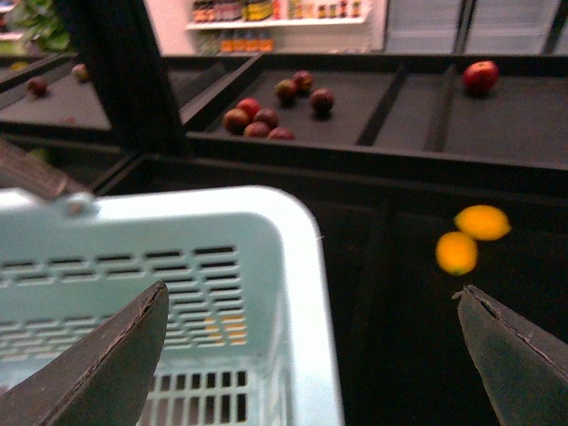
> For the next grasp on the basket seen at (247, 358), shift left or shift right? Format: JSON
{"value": "left"}
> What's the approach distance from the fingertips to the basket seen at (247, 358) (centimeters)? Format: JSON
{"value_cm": 14.0}
